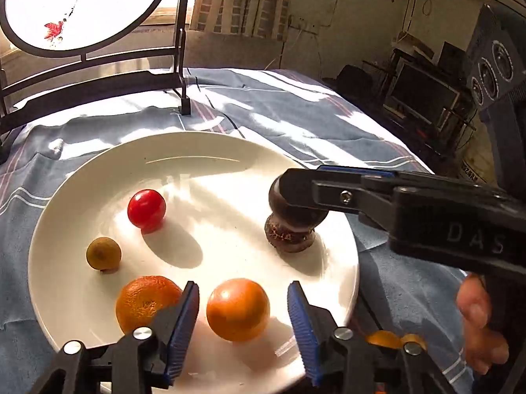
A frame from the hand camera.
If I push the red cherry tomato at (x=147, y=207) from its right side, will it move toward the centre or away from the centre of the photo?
Away from the centre.

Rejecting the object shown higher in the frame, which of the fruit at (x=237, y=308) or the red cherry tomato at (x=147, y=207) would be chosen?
The fruit.

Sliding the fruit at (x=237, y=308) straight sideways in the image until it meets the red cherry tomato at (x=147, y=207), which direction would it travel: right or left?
Left.

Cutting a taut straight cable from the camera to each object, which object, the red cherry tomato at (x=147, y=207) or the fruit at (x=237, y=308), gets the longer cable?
The red cherry tomato.

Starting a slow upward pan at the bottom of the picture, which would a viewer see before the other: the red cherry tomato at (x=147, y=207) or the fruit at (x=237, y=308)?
The fruit.

